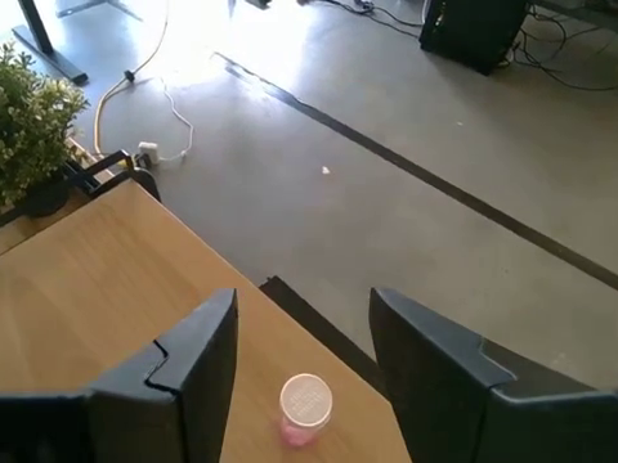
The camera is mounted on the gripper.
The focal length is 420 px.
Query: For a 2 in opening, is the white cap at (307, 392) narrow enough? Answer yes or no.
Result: Yes
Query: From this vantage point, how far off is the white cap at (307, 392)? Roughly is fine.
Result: ~8 in
